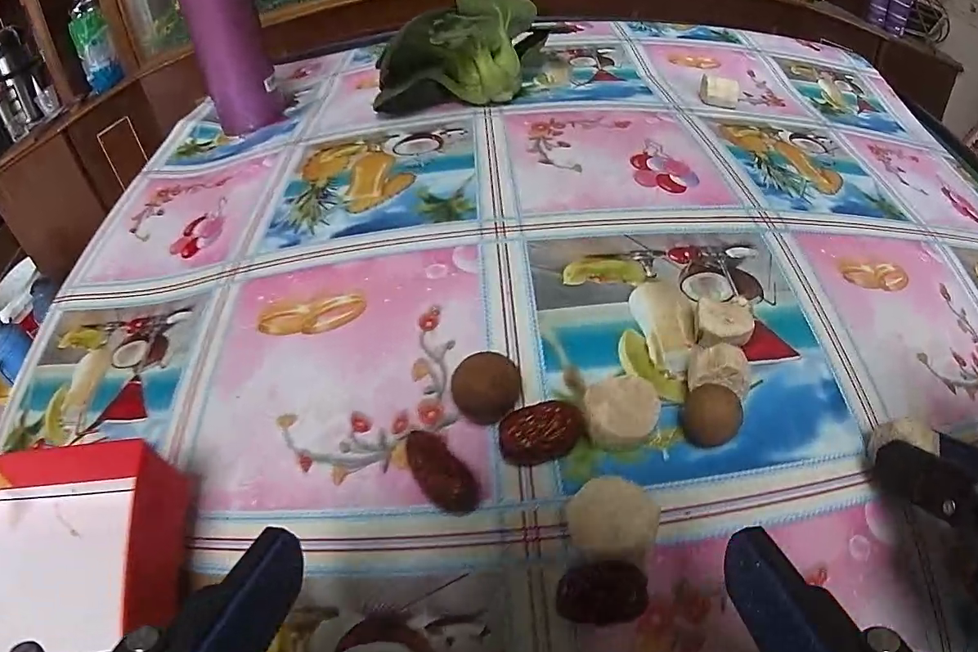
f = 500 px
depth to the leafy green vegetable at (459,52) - 11.3 inches
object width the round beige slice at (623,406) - 1.0 inches
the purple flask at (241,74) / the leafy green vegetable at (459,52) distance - 7.6 inches
